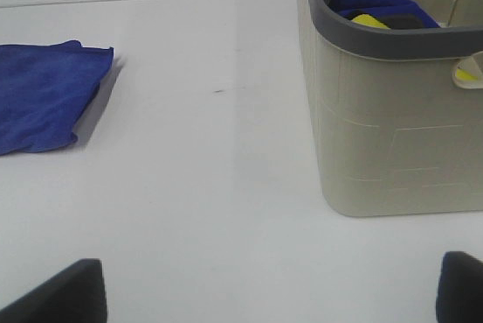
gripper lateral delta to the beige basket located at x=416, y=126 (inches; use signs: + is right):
+4
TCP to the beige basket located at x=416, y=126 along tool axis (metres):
0.20
